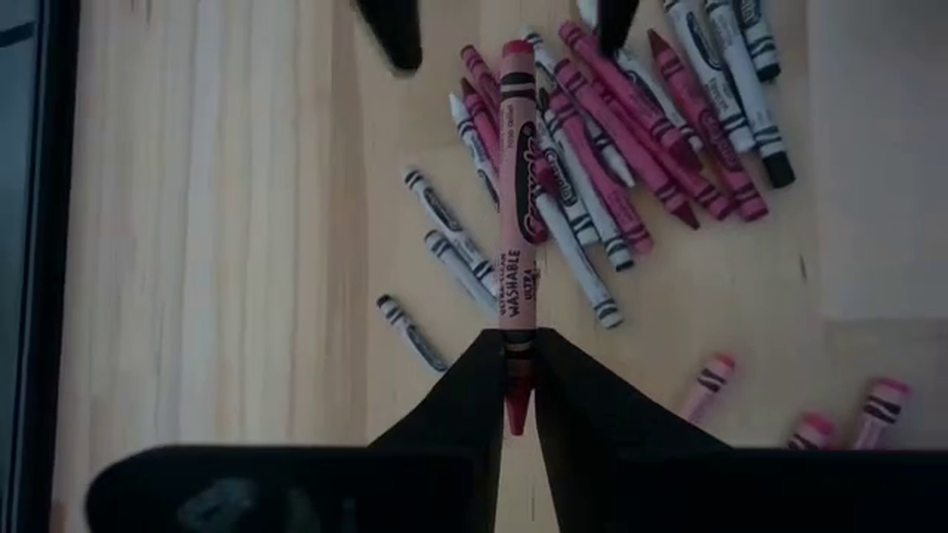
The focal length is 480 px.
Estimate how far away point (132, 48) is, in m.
0.35
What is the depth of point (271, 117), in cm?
29.0
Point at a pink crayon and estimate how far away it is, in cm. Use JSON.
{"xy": [686, 88], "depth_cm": 19.4}
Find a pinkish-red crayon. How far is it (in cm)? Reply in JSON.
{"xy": [568, 120], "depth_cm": 20.8}
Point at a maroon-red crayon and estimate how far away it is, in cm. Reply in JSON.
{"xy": [489, 88], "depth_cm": 22.7}
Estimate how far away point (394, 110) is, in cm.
25.6
